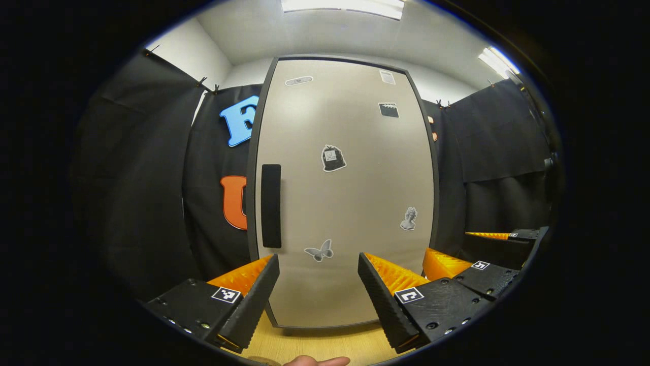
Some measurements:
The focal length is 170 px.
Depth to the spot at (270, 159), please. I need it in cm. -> It's about 27.2 cm away.
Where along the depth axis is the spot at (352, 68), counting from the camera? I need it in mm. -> Roughly 313 mm.
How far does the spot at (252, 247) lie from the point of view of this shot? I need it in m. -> It's about 0.252 m away.
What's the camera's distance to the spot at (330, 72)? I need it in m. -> 0.305 m from the camera.
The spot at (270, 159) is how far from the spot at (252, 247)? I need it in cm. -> Just about 18.1 cm.
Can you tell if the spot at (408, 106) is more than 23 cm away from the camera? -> yes
